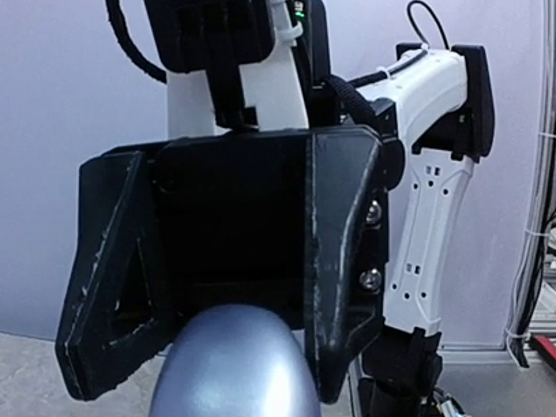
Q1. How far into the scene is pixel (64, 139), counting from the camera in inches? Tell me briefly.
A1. Around 27.7 in.

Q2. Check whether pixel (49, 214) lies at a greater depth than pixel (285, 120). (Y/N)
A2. Y

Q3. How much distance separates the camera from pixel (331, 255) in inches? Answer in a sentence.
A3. It's roughly 3.8 in from the lens.

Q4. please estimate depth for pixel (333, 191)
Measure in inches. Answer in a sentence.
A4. The camera is 4.5 in from pixel (333, 191).

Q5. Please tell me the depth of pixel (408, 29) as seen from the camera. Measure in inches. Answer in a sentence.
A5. I'd estimate 25.5 in.

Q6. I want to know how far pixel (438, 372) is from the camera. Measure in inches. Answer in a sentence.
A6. I'd say 21.2 in.

